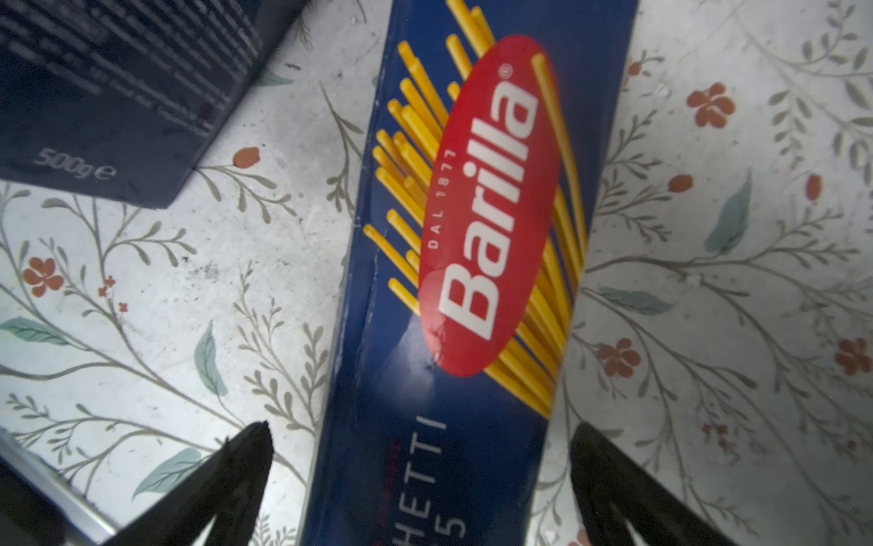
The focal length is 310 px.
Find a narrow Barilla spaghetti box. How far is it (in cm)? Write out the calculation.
Position in the image: (501, 76)
Opposite edges: (350, 250), (575, 293)
Size in the image = sqrt((575 - 350)^2 + (293 - 250)^2) = 229 px
True size: about 5.8 cm
Distance from the camera = focal length * true size / size in the image = 310 * 5.8 / 229 = 7.9 cm
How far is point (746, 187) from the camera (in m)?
0.116
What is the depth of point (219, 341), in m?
0.124
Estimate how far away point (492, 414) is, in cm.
7.4
